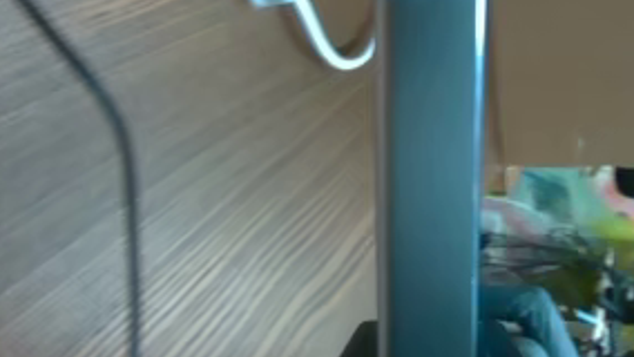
What's the distance from my viewpoint to the spot at (x=586, y=150) (mm)? Roughly is fine.
Answer:
952
What's the depth of the spot at (x=358, y=10) in this frame (mm)? Roughly is fine.
Answer:
567
Say how far the spot at (x=586, y=150) is from the spot at (x=615, y=215). Report lengths in mm. Roughly is fine.
Answer:
1691
Measure how far the spot at (x=61, y=268) and the spot at (x=358, y=10) are from each other. Report lengths in mm. Roughly is fine.
Answer:
322
i need the depth for the spot at (x=61, y=268)
Report lengths in mm. Roughly is fine.
Answer:
332
At what distance from the camera does the spot at (x=286, y=264) appear (mm)? Roughly is fine.
Answer:
500
